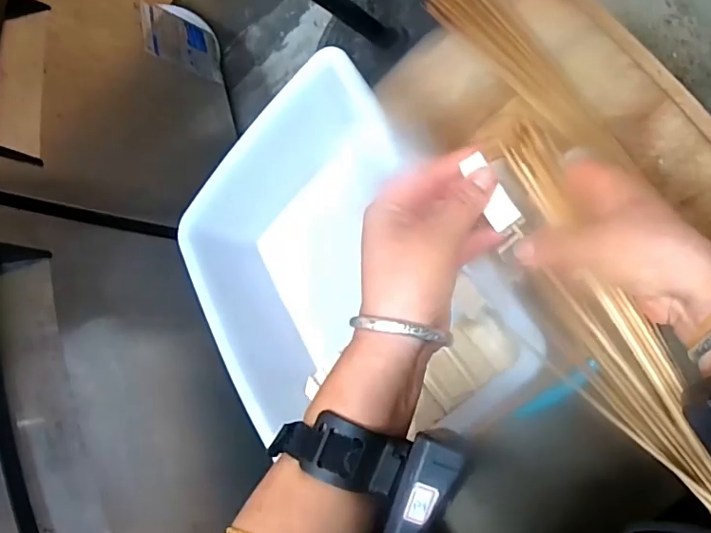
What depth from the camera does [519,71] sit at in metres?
0.494

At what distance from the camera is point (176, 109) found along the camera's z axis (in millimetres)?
971

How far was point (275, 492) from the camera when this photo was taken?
0.302 metres

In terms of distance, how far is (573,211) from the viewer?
1.070 ft

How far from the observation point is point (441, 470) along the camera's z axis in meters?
0.295

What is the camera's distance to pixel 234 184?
1.960 feet

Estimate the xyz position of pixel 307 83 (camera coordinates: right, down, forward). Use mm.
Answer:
(-51, -169, 535)

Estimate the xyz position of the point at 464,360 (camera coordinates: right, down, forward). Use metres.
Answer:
(0.082, 0.072, 0.438)

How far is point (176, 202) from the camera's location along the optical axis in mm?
804

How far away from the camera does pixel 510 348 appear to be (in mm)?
417

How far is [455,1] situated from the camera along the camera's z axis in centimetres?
54.4

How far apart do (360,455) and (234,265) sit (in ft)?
1.196

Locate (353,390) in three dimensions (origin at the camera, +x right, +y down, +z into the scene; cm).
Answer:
(-0.3, 6.4, 30.2)
